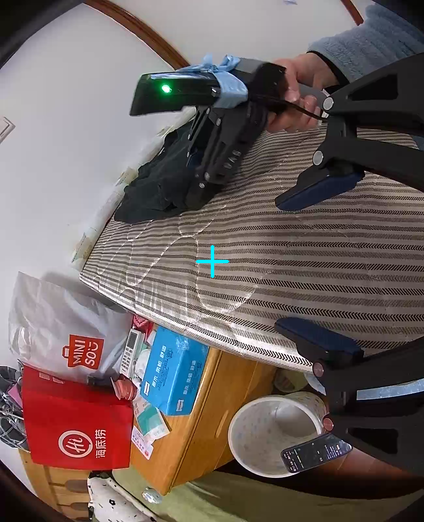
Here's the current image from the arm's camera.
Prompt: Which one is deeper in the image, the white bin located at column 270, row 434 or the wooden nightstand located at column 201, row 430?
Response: The white bin.

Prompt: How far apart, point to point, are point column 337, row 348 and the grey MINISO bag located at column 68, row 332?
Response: 0.485m.

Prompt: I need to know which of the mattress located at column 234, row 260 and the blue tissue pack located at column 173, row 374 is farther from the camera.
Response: The blue tissue pack.

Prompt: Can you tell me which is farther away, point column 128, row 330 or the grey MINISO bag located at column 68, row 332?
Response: Point column 128, row 330.

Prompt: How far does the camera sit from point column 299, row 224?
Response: 0.157m.

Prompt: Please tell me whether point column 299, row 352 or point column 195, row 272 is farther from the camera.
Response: Point column 195, row 272.

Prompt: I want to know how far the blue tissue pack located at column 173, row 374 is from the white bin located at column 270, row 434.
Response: 0.403m.

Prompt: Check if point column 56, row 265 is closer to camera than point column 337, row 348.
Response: No.

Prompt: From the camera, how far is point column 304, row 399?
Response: 0.407m.

